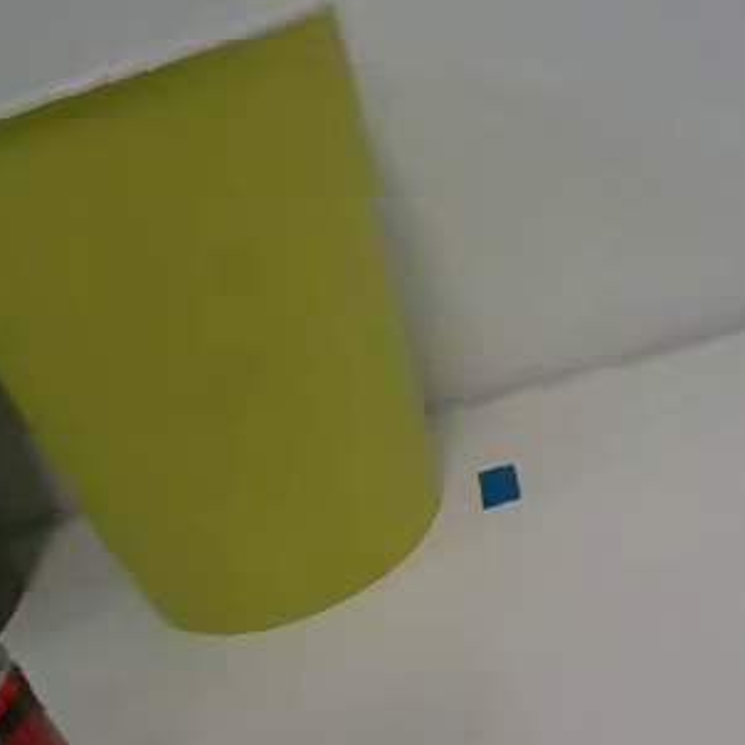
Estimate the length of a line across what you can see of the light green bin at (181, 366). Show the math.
True size ≈ 22.8 cm
Edge pixels: (97, 86), (281, 626)
Apparent size = √((281 - 97)² + (626 - 86)²) = 570 px
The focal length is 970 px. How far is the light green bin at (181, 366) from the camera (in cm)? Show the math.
Depth = focal length × true size / apparent size = 970 × 22.8 / 570 = 38.8 cm
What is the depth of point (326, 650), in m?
0.407
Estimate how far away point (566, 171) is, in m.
0.515
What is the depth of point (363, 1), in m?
0.464
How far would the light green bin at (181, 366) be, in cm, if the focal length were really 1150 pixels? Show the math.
Depth = focal length × true size / apparent size = 1150 × 22.8 / 570 = 46.0 cm
